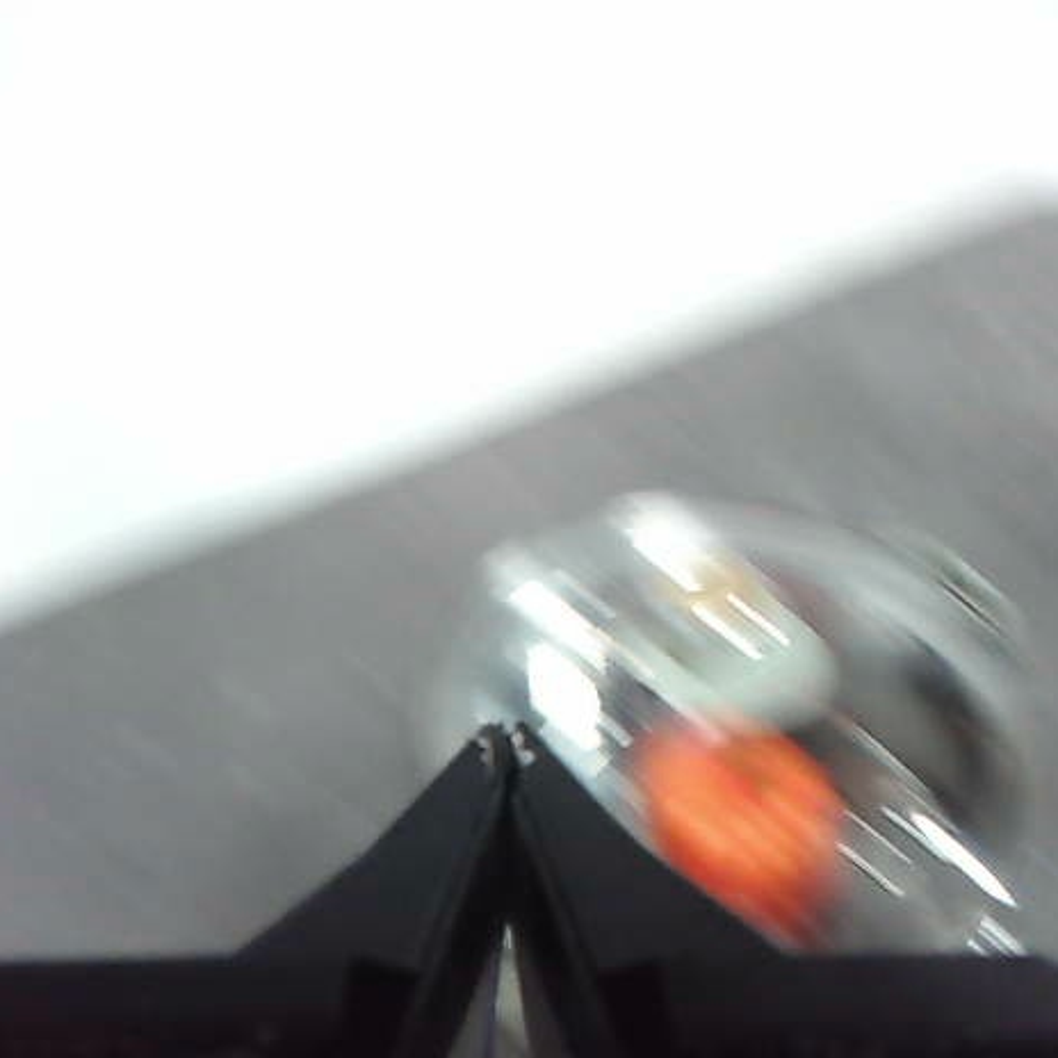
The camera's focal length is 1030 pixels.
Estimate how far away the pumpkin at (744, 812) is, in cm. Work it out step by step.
True size: about 10.1 cm
Edges: (648, 735), (833, 883)
Apparent size = sqrt((833 - 648)^2 + (883 - 735)^2) = 237 px
Depth = focal length * true size / apparent size = 1030 * 10.1 / 237 = 43.9 cm
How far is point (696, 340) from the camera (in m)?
0.973
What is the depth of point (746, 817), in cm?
42.4
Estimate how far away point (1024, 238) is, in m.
1.030
